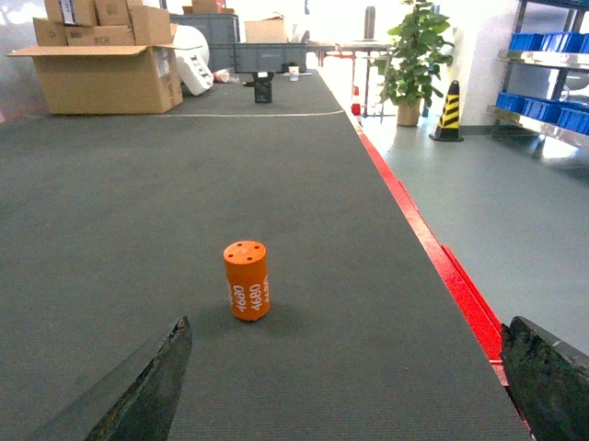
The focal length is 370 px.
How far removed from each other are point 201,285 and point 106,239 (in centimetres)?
22.0

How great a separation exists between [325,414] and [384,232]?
339 millimetres

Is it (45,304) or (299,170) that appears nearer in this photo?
(45,304)

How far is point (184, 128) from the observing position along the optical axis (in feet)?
4.136

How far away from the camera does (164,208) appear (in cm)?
68.2

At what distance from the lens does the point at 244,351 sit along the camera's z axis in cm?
36.8

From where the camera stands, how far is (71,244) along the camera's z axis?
0.563m

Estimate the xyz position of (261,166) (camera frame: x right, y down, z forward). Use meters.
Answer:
(-0.093, -0.149, 0.892)

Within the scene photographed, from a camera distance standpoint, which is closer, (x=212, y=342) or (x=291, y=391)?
(x=291, y=391)

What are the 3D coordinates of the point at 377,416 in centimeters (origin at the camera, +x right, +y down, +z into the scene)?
(6.4, 15.7, 30.3)

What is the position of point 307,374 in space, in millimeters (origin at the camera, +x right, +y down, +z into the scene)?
(7, 137, 342)

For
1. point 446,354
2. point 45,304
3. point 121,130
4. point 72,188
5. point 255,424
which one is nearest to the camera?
point 255,424

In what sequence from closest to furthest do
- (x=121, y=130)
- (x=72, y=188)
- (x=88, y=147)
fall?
(x=72, y=188)
(x=88, y=147)
(x=121, y=130)

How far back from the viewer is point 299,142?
107.0 centimetres

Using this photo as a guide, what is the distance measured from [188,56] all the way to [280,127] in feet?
3.161

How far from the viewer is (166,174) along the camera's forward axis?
2.791 ft

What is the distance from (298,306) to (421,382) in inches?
6.14

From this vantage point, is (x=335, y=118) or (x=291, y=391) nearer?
(x=291, y=391)

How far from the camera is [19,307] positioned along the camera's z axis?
0.430 meters

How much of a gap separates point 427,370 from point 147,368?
0.324 meters

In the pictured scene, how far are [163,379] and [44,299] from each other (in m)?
0.460

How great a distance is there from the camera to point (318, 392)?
1.066 feet

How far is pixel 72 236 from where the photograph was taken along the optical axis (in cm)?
58.8
